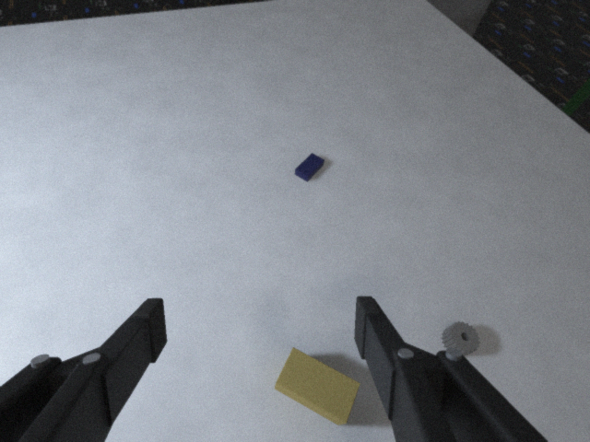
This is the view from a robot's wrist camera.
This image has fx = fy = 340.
Tell me the distance between the camera and the gear at pixel (461, 338). (in centimetres)

39.5 centimetres, roughly.

In the actual world, the gear at pixel (461, 338) is how far from the block at pixel (317, 387) (centimetres)?

Just about 18.5 centimetres.

How far would I have to move to get from point (43, 302) to point (297, 119) in a straight line (centimetres)?

About 47.2 centimetres, straight-line.

